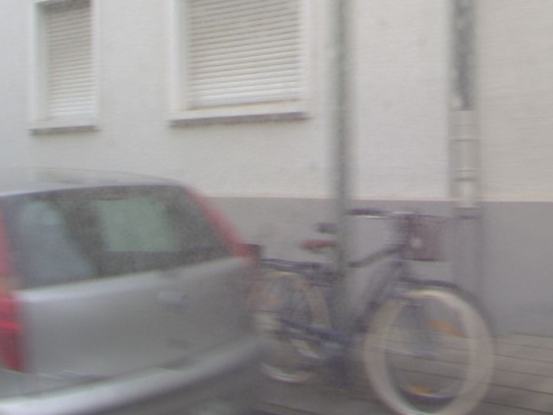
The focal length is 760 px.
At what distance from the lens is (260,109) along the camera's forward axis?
23.7 ft

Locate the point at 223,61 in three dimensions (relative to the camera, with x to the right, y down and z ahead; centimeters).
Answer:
(-51, -143, 784)

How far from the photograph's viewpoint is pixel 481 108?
6.02 meters

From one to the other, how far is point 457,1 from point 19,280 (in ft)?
13.8

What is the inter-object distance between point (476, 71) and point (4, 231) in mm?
4032

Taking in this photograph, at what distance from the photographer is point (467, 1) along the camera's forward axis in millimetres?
5896

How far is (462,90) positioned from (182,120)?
313 cm

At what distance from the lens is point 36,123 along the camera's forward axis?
9530 mm

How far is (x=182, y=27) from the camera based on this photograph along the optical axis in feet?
26.6

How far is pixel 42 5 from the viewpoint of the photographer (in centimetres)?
965

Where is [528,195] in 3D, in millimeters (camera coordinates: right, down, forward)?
(1999, -90, 5806)

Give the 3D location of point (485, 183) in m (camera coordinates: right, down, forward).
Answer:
(1.71, -0.19, 6.04)

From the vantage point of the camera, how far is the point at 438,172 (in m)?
6.12

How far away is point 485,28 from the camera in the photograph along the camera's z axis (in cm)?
594

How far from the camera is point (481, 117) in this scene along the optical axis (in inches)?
237
